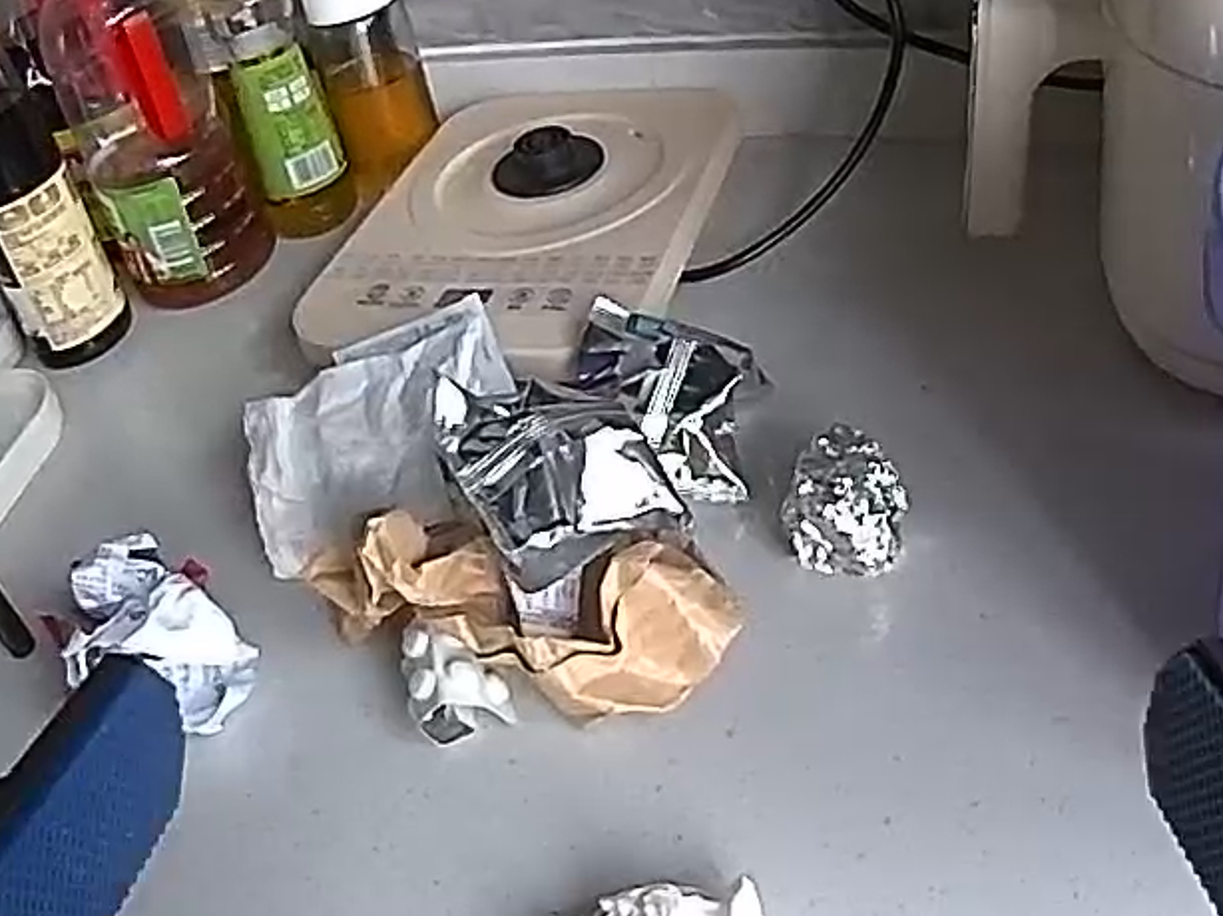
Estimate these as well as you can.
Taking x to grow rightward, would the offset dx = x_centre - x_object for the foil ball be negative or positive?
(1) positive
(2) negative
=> (2)
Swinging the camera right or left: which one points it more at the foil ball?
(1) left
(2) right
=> (2)
